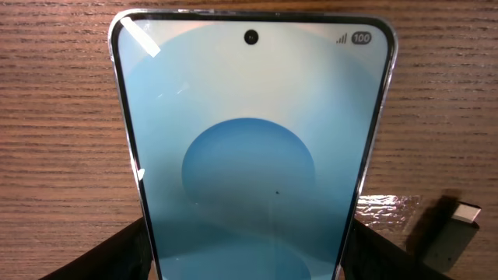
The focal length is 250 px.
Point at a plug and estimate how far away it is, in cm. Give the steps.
Position in the image: (455, 226)
Edge pixels: (442, 229), (466, 246)
Size in the image = sqrt((466 - 442)^2 + (246 - 229)^2) = 29 px
Actual size: about 1.1 cm
Depth = focal length * actual size / size in the image = 250 * 1.1 / 29 = 9.5 cm
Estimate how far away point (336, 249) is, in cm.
8.9
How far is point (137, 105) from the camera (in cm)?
6.8
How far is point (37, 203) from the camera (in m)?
0.09
